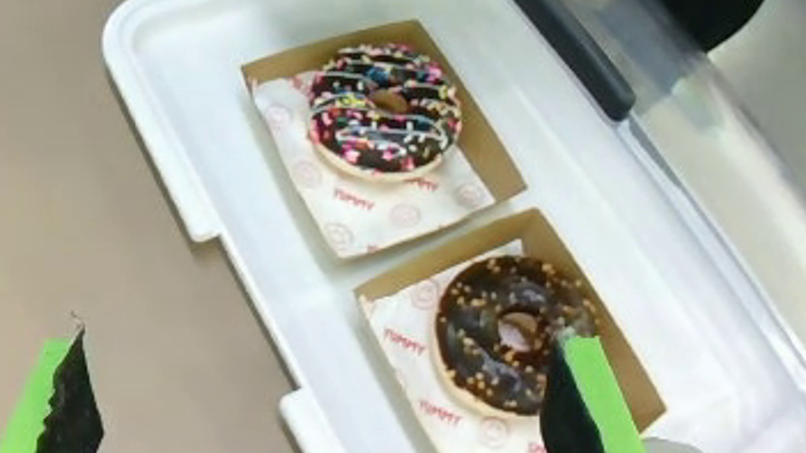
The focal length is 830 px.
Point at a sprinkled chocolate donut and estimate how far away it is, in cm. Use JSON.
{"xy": [384, 102], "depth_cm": 49.7}
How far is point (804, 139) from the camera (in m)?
1.812
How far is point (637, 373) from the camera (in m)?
0.428
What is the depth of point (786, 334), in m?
0.273
